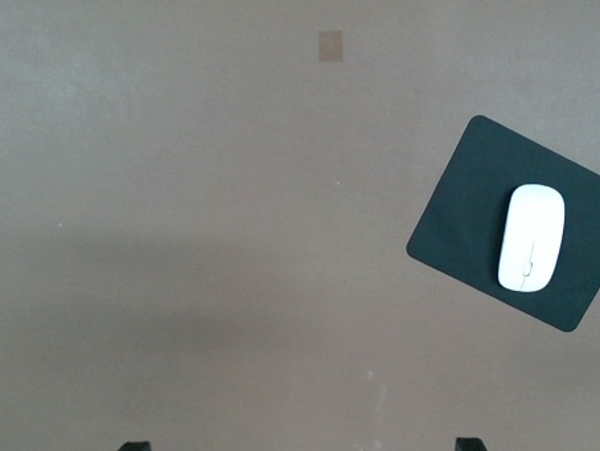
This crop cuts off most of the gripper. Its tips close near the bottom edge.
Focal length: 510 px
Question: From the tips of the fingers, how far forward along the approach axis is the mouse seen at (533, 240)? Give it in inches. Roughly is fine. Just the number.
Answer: 14

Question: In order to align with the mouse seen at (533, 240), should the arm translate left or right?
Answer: right

